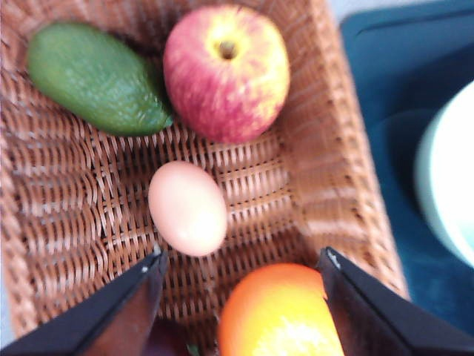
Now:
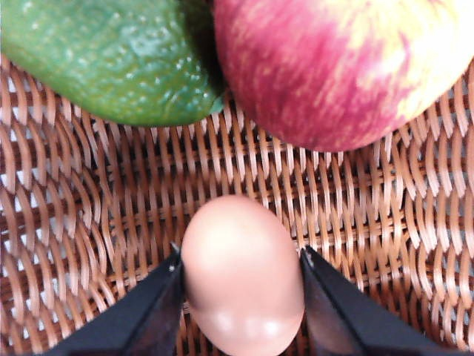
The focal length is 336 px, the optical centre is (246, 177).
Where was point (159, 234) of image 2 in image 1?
[136, 209]
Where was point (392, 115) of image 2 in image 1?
[252, 115]
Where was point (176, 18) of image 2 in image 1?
[143, 75]
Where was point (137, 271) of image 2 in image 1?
[121, 235]
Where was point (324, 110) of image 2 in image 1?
[216, 112]
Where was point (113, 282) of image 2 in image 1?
[106, 242]
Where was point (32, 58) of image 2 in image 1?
[69, 96]
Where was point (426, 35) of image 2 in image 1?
[254, 77]
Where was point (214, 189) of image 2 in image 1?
hidden
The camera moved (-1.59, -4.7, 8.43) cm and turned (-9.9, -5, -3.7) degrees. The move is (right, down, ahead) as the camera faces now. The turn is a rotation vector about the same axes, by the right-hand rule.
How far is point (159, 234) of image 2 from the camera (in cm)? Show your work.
Same point in image 1: (136, 209)
Lens distortion: small
With the camera's turn undone = (136, 209) rotated by (9.9, 5, 3.7) degrees = (168, 145)
Parallax in y = 145 - 234 = -89 px
Pixels from centre = 145 - 177 = -32 px
Depth = (focal length * move down - pixels from centre * move ahead) / parallax = (336 * (-4.7) - (-32) * 8.43) / (-89) = (-1579.2 - (-269.76)) / (-89) = -1309.44 / (-89) = 14.7 cm
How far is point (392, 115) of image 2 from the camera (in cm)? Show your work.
Same point in image 1: (252, 115)
Lens distortion: small
With the camera's turn undone = (252, 115) rotated by (9.9, 5, 3.7) degrees = (289, 53)
Parallax in x = 289 - 392 = -103 px
Pixels from centre = 289 - 246 = 43 px
Depth = (focal length * move right - pixels from centre * move ahead) / parallax = (336 * (-1.59) - 43 * 8.43) / (-103) = (-534.24 - 362.49) / (-103) = -896.73 / (-103) = 8.7 cm
